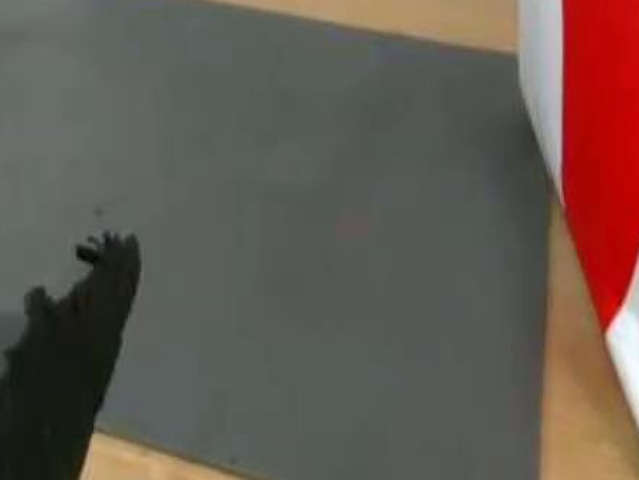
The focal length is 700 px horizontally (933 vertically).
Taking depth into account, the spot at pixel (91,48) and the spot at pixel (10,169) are 0.156m apart.
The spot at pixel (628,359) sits 0.211m from the camera.
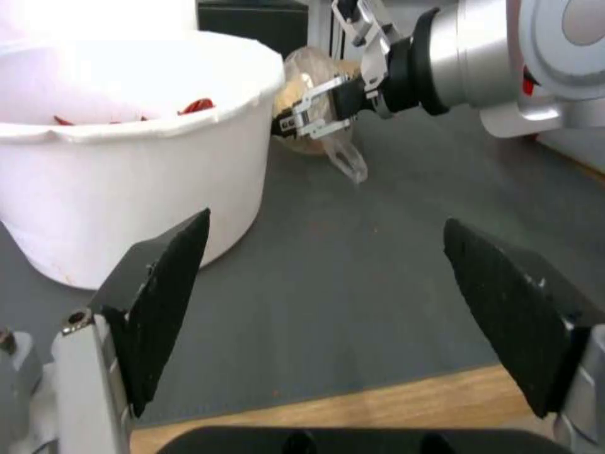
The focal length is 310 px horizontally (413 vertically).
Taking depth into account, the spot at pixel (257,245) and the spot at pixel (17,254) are 0.176m apart.
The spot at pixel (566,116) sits 0.219m from the camera.
